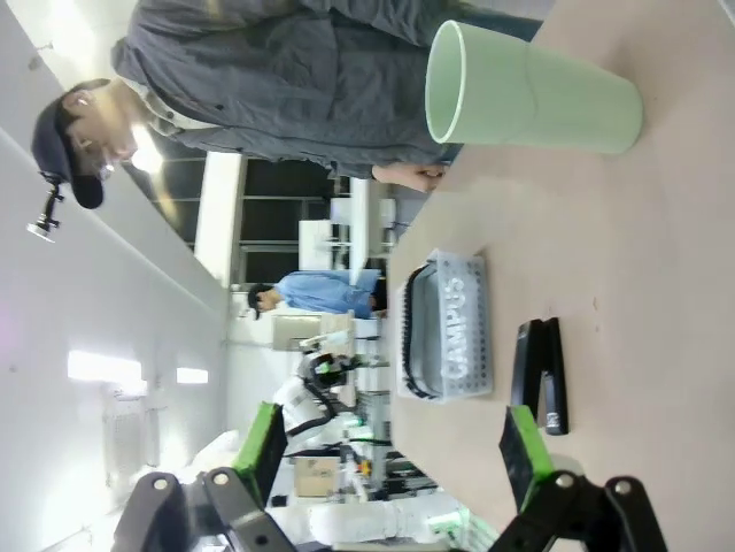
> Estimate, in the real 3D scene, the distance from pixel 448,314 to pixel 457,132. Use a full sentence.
The Euclidean distance from pixel 448,314 to pixel 457,132 measures 32.9 cm.
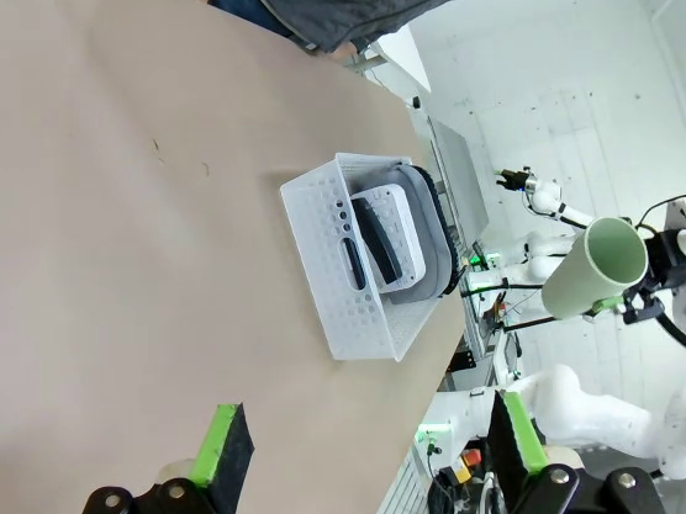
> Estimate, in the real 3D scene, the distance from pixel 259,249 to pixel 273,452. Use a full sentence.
The Euclidean distance from pixel 259,249 to pixel 273,452 measures 17.8 cm.
